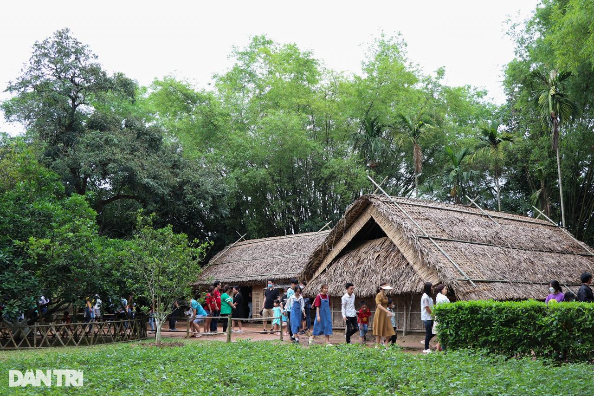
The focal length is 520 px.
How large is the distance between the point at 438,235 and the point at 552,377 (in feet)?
23.4

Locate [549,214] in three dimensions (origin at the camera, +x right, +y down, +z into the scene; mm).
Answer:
(12213, 787, 25188)

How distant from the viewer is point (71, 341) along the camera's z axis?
45.0 ft

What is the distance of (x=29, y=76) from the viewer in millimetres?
21516

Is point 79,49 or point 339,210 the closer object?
point 79,49

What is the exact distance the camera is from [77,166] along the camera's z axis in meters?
21.5

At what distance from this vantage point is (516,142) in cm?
2558

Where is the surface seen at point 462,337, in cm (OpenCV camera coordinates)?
(319, 268, 1002)

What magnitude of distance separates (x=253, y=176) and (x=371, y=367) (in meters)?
19.1

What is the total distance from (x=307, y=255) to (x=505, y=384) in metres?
14.5

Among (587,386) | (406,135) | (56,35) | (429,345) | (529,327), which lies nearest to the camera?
(587,386)

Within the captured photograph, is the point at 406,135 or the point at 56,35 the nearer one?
the point at 56,35

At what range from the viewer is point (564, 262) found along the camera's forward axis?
15.8 m

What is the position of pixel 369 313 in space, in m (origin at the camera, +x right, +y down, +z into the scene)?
(1.77, 2.81, 12.71)

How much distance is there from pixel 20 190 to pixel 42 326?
394cm

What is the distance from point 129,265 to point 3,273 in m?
3.04

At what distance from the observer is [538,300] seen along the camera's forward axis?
1326cm

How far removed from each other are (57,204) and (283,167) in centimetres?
1436

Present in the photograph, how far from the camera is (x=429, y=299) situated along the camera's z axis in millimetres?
11281

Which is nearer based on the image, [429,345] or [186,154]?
[429,345]

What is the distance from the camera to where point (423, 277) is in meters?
12.8

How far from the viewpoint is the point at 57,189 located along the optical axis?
52.1 feet

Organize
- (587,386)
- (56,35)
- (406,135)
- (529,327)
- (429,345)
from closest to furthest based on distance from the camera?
(587,386) → (529,327) → (429,345) → (56,35) → (406,135)
